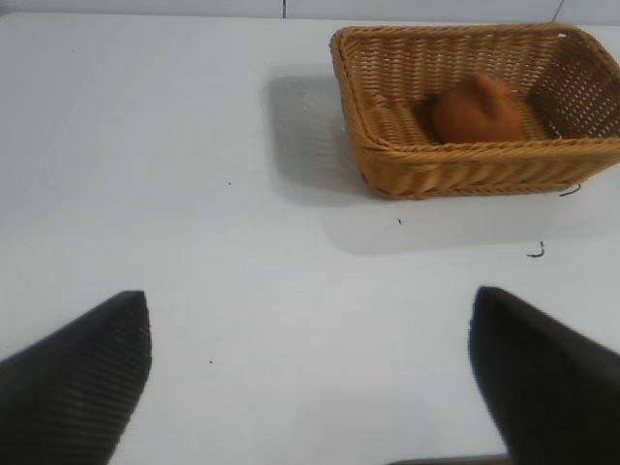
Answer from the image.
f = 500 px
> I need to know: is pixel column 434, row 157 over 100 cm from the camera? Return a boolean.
False
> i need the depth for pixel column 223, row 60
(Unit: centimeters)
60.3 cm.
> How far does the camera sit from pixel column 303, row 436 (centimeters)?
34.1 cm.
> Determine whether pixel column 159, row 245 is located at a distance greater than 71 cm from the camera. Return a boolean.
False
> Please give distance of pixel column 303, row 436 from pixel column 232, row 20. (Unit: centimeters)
52.9 cm.
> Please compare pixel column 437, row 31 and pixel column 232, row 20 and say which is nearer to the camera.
Pixel column 437, row 31.
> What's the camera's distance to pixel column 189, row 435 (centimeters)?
33.7 cm.
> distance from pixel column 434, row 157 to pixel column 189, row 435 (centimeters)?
27.0 cm.
